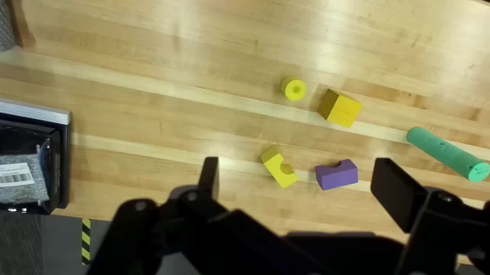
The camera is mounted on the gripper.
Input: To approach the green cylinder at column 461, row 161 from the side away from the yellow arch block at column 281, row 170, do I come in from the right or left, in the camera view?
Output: right
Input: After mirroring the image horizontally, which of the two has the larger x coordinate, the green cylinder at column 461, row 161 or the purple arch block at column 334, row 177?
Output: the purple arch block
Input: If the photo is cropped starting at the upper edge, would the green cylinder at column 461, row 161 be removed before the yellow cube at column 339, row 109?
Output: no
